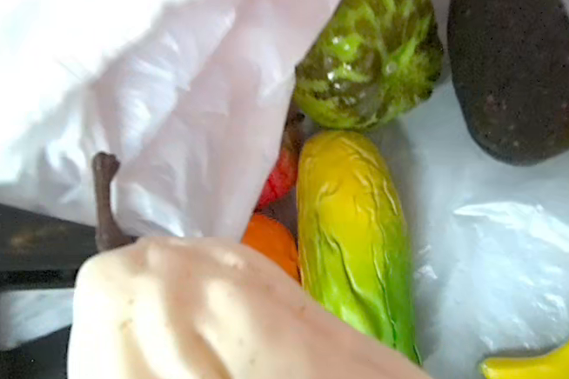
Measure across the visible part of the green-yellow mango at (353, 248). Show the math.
Actual size ≈ 4.7 cm
Edges: (299, 253), (410, 244)
Size in the image = √((410 - 299)² + (253 - 244)²) = 111 px
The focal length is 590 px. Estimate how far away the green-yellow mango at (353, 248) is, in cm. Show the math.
Depth = focal length · actual size / size in the image = 590 · 4.7 / 111 = 25.0 cm
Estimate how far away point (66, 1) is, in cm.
9.3
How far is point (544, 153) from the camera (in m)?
0.234
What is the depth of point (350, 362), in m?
0.085
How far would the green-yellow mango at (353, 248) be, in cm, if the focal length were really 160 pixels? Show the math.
Depth = focal length · actual size / size in the image = 160 · 4.7 / 111 = 6.8 cm
